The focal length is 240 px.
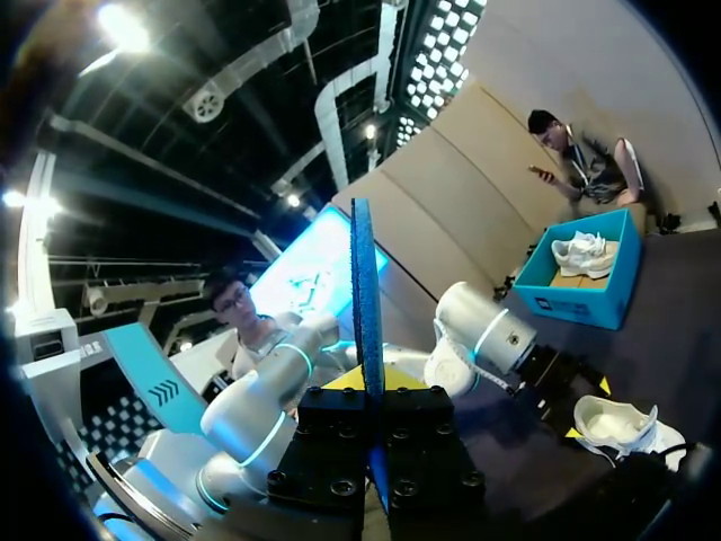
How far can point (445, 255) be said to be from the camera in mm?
2165

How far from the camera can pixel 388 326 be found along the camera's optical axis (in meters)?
1.946

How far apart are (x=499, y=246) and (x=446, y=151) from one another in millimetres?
1161

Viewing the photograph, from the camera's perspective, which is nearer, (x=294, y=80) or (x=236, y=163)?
(x=294, y=80)

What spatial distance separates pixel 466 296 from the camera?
407 millimetres

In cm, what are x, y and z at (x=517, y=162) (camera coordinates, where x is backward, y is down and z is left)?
(-207.6, -126.8, -156.1)

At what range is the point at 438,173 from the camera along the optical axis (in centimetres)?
221.1

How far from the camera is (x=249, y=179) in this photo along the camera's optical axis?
4.500m

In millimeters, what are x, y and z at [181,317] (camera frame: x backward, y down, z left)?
(-5075, 1160, 5635)

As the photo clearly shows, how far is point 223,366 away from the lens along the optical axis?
2.313 meters

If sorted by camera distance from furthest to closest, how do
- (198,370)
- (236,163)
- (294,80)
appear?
(236,163), (294,80), (198,370)

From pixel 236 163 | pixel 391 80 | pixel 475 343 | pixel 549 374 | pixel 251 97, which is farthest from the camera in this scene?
pixel 391 80

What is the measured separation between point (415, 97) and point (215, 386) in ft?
21.222

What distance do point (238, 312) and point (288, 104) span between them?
4.449 m

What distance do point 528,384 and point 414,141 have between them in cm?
247.0

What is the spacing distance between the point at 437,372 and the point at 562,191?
1.493 m

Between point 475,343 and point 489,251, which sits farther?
point 489,251

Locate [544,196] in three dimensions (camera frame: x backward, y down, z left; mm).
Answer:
(-2104, -919, -1915)

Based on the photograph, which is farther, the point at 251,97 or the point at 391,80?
the point at 391,80

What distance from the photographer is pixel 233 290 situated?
87.0 cm

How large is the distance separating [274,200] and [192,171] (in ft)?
8.589

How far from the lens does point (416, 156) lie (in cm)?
219.0

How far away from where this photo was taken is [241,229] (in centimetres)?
509.3
